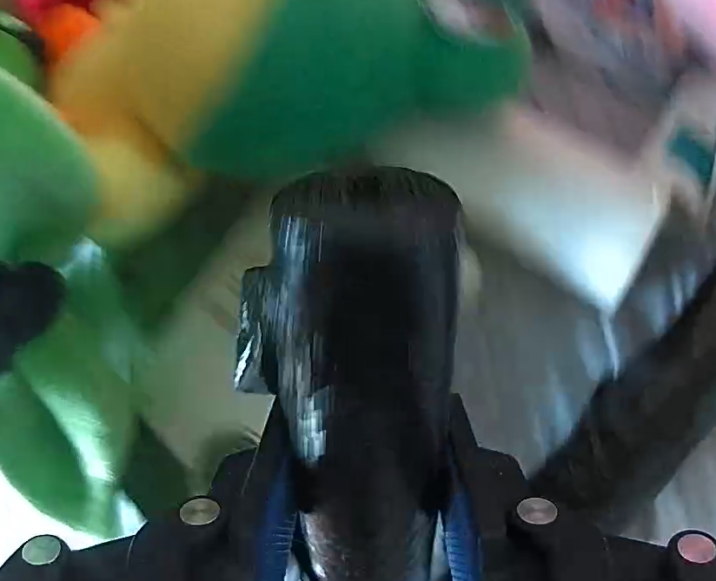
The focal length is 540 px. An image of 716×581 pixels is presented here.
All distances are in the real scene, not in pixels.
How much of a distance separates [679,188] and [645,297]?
4.4 cm

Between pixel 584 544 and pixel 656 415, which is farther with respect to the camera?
pixel 656 415

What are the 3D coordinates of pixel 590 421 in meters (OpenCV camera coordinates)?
(0.074, 0.043, 0.157)

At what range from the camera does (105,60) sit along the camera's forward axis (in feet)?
0.457

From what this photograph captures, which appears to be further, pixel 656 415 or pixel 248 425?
pixel 248 425

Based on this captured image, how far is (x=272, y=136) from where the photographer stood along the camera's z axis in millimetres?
155

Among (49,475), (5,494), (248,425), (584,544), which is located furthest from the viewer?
(5,494)

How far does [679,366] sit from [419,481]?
4.16 inches

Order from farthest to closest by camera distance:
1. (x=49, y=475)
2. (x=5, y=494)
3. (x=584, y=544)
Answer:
(x=5, y=494), (x=49, y=475), (x=584, y=544)

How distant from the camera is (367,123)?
0.162 metres

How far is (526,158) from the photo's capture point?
0.580ft

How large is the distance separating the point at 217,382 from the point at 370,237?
129 millimetres

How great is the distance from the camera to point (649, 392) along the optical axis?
149 mm

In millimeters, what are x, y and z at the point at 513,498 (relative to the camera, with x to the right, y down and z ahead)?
(26, 36, 84)

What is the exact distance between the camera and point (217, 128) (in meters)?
0.151

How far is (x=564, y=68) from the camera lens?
8.61 inches

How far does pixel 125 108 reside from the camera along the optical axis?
0.480ft

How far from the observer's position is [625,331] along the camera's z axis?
0.184 m

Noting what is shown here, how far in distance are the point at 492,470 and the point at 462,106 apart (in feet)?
0.376

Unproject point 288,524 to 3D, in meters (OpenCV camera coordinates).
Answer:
(-0.013, 0.045, 0.096)

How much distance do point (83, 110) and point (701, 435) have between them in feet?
0.736

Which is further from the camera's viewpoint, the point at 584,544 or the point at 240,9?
the point at 240,9

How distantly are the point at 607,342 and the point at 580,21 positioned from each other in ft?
0.472
